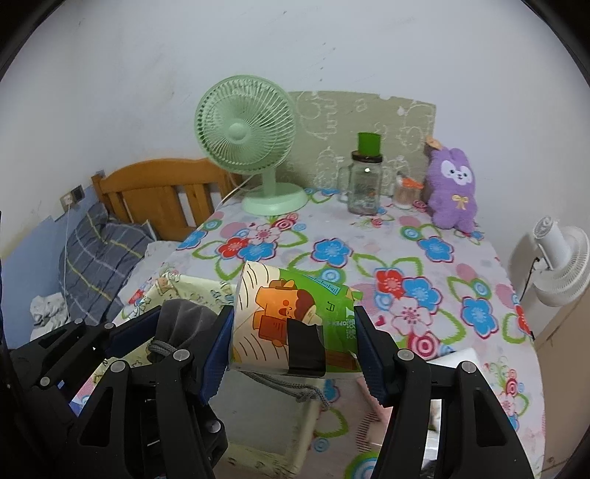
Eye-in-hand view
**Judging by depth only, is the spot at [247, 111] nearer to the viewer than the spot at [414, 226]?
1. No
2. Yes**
2

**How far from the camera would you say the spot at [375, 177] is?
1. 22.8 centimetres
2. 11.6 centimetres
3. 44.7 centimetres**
3

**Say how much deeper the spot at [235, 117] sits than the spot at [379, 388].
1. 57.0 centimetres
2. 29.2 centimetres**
2

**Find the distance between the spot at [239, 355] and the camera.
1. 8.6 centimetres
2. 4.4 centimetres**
1

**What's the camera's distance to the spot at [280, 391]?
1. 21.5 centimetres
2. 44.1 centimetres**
1

